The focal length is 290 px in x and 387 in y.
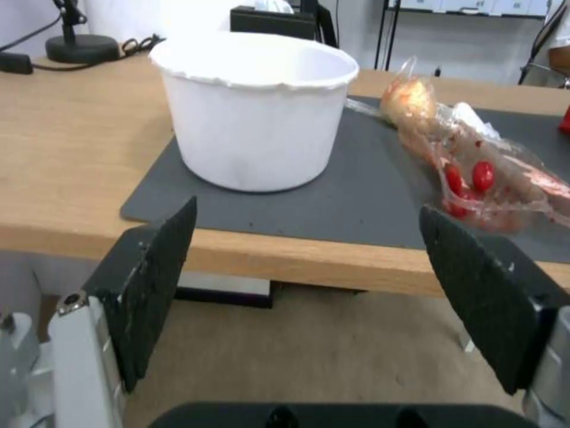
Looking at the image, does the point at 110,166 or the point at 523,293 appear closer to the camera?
the point at 523,293

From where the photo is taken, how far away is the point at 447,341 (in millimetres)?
1204

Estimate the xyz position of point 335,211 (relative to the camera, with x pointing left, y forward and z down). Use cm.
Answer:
(-5.1, 29.8, -0.3)

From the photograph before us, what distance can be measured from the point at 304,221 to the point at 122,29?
789 mm

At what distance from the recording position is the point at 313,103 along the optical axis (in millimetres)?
270

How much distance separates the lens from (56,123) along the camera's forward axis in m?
0.403

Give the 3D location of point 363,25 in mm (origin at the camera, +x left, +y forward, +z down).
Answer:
(-744, 2756, -1361)

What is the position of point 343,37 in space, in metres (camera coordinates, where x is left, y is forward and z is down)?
(-0.563, 2.789, -1.285)

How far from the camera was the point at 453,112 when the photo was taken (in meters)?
0.490

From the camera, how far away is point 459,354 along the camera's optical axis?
116.6 cm

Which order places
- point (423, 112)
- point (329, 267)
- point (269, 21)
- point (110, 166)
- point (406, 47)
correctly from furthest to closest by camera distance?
point (406, 47), point (269, 21), point (423, 112), point (110, 166), point (329, 267)

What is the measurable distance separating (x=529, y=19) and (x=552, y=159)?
3216 millimetres

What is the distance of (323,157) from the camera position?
326 millimetres

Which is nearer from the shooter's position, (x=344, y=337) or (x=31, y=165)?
(x=31, y=165)

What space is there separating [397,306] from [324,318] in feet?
1.158

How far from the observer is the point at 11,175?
0.307 meters

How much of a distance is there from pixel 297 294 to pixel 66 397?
4.202 feet

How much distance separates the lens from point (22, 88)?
0.487 meters

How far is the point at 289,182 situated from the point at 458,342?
122.6cm

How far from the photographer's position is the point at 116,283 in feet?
0.256

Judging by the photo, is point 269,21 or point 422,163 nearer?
point 422,163

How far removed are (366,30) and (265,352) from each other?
2.550 m

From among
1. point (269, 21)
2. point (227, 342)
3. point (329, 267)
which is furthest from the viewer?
point (227, 342)
